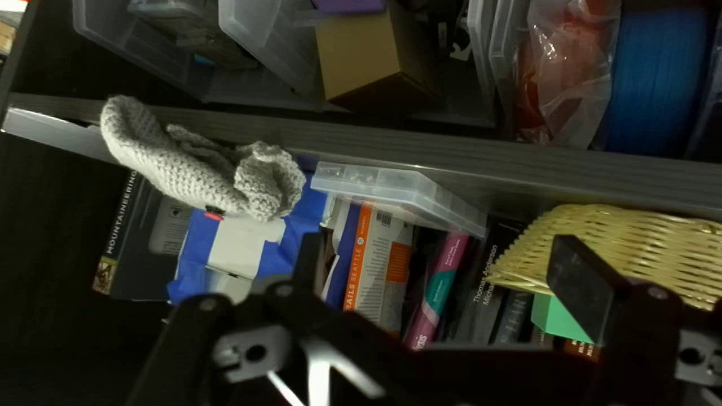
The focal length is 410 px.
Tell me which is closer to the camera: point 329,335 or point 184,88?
point 329,335

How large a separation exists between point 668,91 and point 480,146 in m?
0.237

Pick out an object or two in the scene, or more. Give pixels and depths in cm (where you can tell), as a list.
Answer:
- pale wicker basket (615, 243): 23.2 cm
- blue-and-white package (242, 243): 44.5 cm
- clear flat plastic case (395, 184)

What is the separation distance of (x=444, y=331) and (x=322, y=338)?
367 millimetres

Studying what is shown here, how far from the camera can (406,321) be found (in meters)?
0.495

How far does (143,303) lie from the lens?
2.397 ft

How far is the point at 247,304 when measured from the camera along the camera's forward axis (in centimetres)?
11.5

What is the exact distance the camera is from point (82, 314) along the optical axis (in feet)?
2.122

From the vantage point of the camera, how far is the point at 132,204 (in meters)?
0.641

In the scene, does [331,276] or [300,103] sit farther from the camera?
[300,103]

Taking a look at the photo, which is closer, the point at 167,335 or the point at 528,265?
the point at 167,335

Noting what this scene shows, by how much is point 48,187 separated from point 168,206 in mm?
158

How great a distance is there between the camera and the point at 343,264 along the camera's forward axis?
1.402 ft

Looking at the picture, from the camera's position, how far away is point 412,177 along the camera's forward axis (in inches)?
11.41

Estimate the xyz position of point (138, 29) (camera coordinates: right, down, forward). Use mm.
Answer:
(-348, -272, 647)

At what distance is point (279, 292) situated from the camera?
0.111 m

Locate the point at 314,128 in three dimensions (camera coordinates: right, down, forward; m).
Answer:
(-0.036, -0.057, 0.320)

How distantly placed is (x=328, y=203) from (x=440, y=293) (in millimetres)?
153
